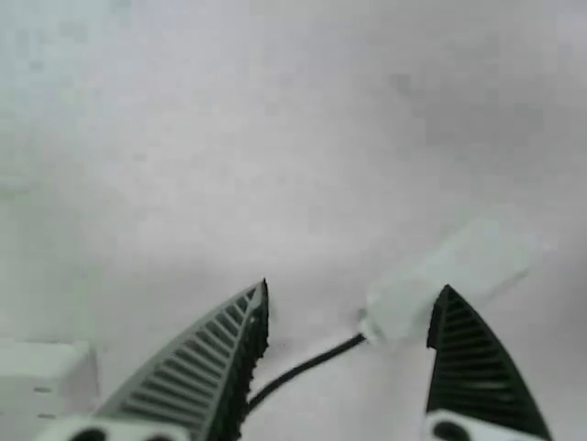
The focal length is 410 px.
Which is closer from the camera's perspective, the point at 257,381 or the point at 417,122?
the point at 417,122

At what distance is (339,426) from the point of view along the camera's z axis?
0.580 feet

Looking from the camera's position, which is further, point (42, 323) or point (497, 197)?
point (42, 323)

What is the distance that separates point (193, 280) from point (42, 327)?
73 millimetres

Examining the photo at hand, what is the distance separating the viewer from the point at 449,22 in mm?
139

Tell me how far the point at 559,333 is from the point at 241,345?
0.428 feet

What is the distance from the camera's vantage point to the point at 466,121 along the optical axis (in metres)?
0.146

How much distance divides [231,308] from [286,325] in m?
0.060

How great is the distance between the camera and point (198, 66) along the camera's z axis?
0.490 ft

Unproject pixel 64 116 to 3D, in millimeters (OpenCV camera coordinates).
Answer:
(-87, -40, 158)

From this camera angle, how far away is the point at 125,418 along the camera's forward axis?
0.262 feet

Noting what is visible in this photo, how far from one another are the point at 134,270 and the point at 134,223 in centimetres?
2.0

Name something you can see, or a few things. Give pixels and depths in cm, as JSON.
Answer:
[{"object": "white plastic block", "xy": [440, 277], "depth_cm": 15.9}]

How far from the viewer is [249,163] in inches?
6.11

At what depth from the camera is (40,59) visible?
0.504 ft

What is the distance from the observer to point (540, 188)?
149 mm

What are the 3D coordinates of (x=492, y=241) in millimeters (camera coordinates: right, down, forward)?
(74, 7, 154)

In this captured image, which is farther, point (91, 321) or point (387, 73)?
point (91, 321)
